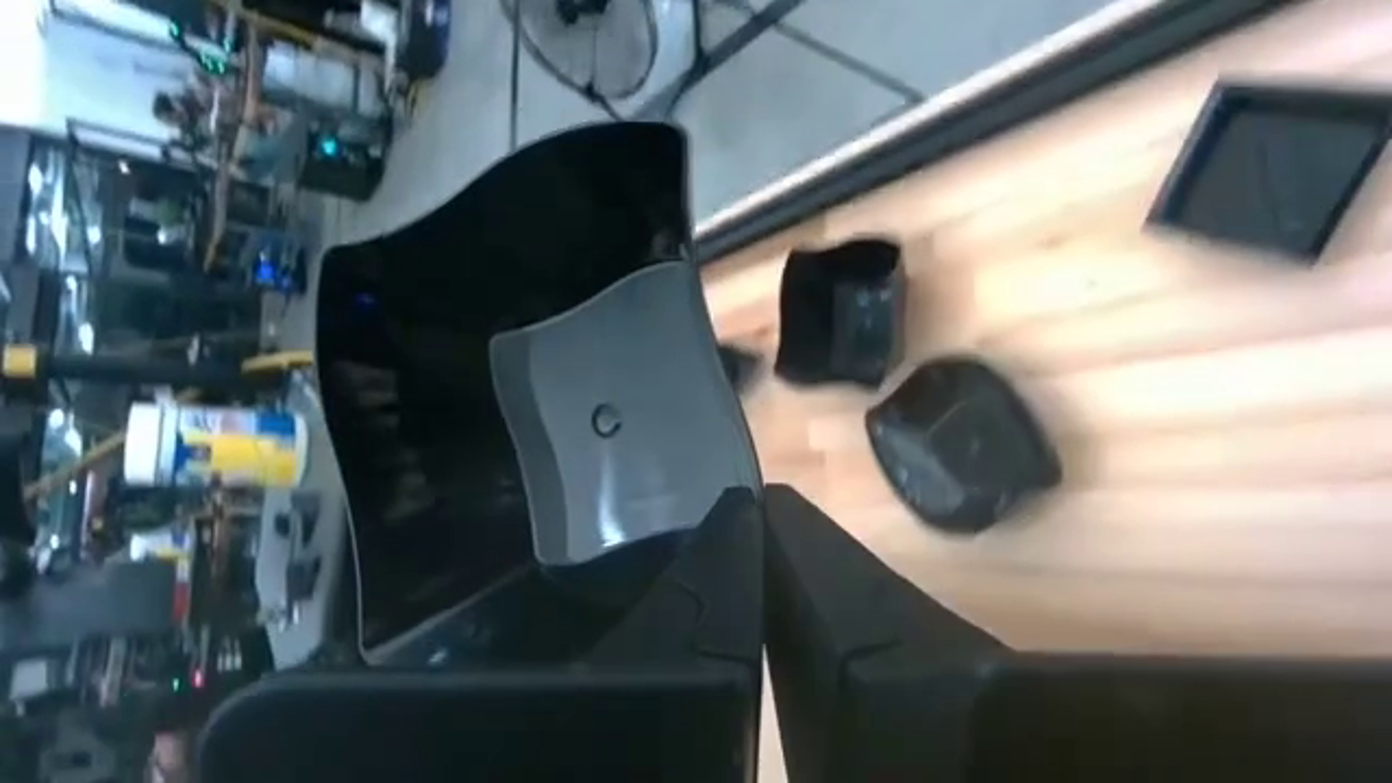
(1) gripper aperture needed for the small glossy black teardrop dish seen at column 960, row 442 (millimeters)?
Solution: About 81 millimetres
(2) From where this photo was taken, how far away is the small glossy black teardrop dish seen at column 960, row 442 (millimeters)?
Solution: About 366 millimetres
